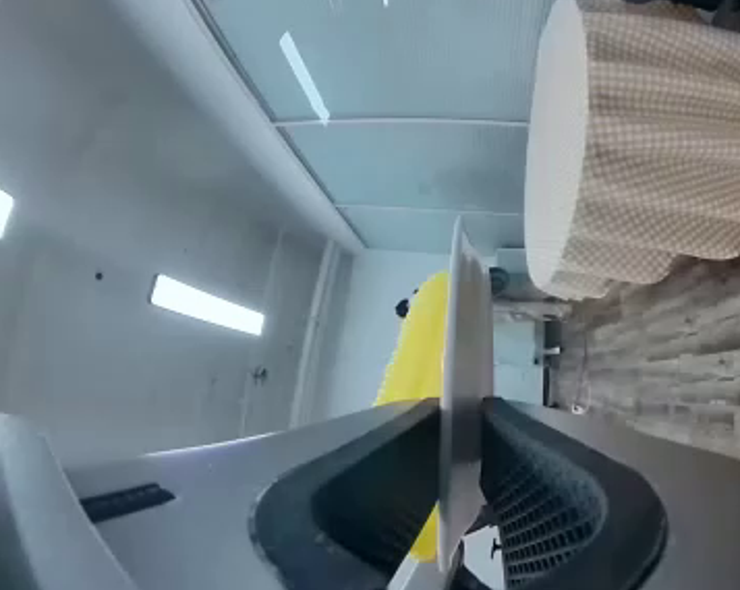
Where along the depth axis is pixel (616, 365), counting from the camera? In meters, please. Roughly is fine.
Answer: 1.6 meters
Am I right that pixel (270, 9) is closer to the camera than pixel (637, 284), or not?
Answer: yep
What distance separates pixel (531, 52) from the camera? In meters, please. Roughly is fine.
Answer: 1.0 meters
What's the depth of pixel (693, 30) in this frame? In meters, please. Roughly is fine.
Answer: 0.3 meters
please estimate depth for pixel (311, 328)
In meters, please. Roughly is fine.
Answer: 3.6 meters
How far is pixel (314, 406) from where the picture was taken? In meters, please. Roughly is fine.
Answer: 3.7 meters
